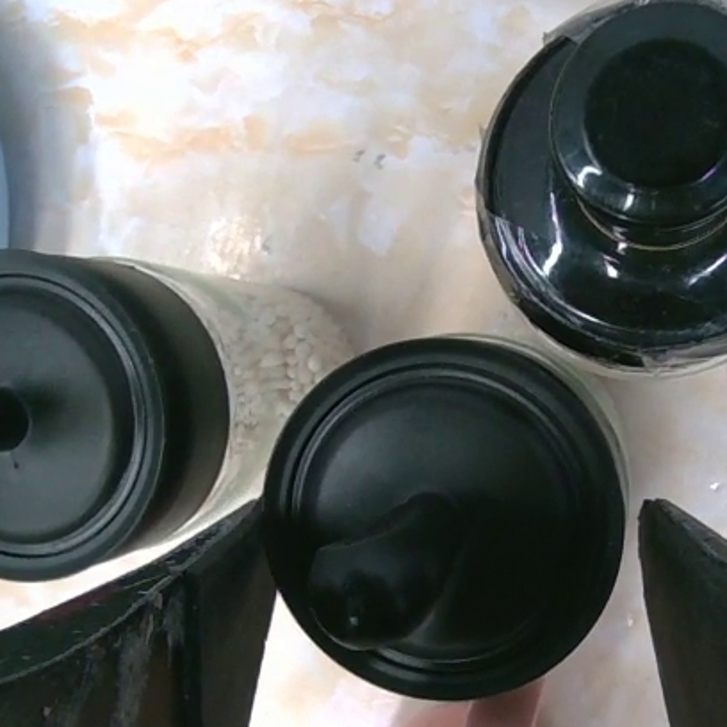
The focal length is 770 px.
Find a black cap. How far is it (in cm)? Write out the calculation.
Location: (508, 533)
Opposite edges: (444, 339), (444, 699)
Size in pixels = 699 - 339 = 360 px
True size: about 6.0 cm
Distance from the camera = focal length * true size / size in pixels = 770 * 6.0 / 360 = 12.8 cm
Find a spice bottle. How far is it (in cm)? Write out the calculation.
Location: (72, 408)
Opposite edges: (22, 578), (72, 258)
Size in pixels = sqrt((72 - 22)^2 + (578 - 258)^2) = 324 px
True size: about 5.9 cm
Distance from the camera = focal length * true size / size in pixels = 770 * 5.9 / 324 = 14.0 cm
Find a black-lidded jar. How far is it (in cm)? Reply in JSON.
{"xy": [665, 155], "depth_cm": 8.4}
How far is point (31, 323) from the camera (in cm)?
13.4
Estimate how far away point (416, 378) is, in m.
0.124
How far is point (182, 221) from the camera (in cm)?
24.7
